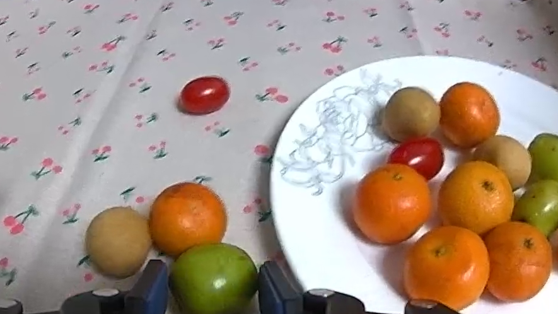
Measured from the camera's view, what's the offset of the tan fruit near 117,241 from the green fruit near 214,282 in left/right, up/down and forward/back?
A) left: 3.8 cm / up: 0.5 cm / forward: 4.3 cm
B) right: 3.8 cm / up: 0.5 cm / forward: 4.3 cm
A
To get the red cherry tomato near 204,94 over to the tan fruit near 117,241, would it have to go right or left in the image?
A) left
B) right
A
Is the red cherry tomato near 204,94 narrow enough to be grasped by fingers that can open only to 7 cm?
A) No
B) Yes
B
Suppose the red cherry tomato near 204,94 doesn't move. Would the green fruit near 214,282 have to travel farther from the camera or closer to the camera to reach it?
A) farther
B) closer
A
Tell me whether the red cherry tomato near 204,94 needs to go down or up in the image to reach the tan fruit near 117,241.
A) down
B) up
A
